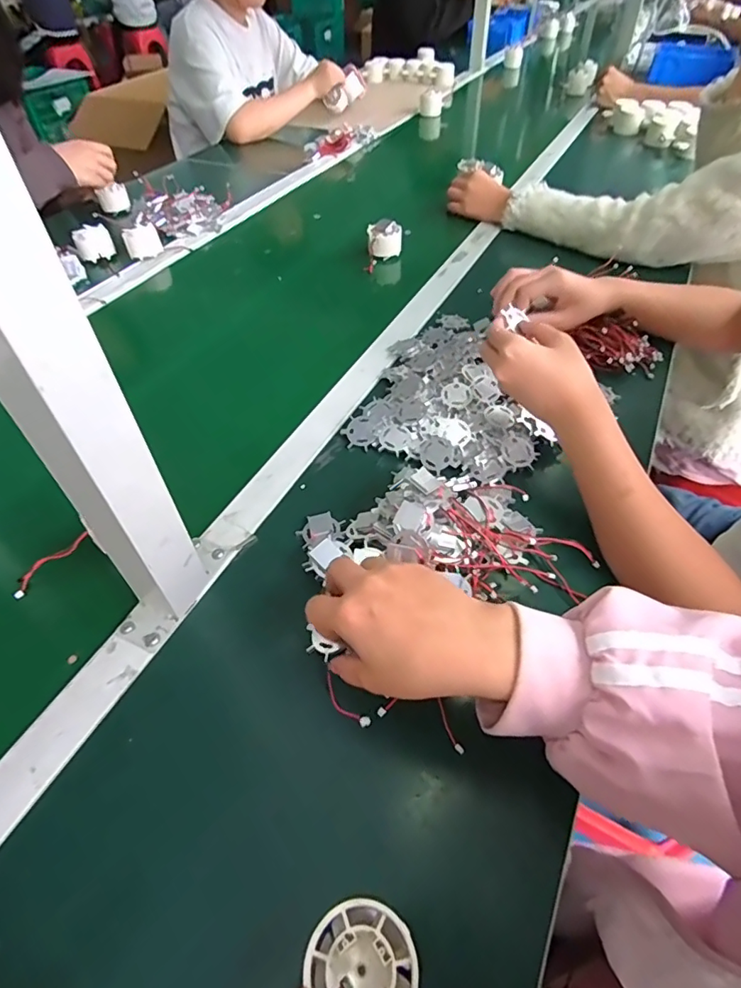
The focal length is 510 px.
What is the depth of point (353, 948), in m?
0.231
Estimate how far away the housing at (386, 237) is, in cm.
80.0
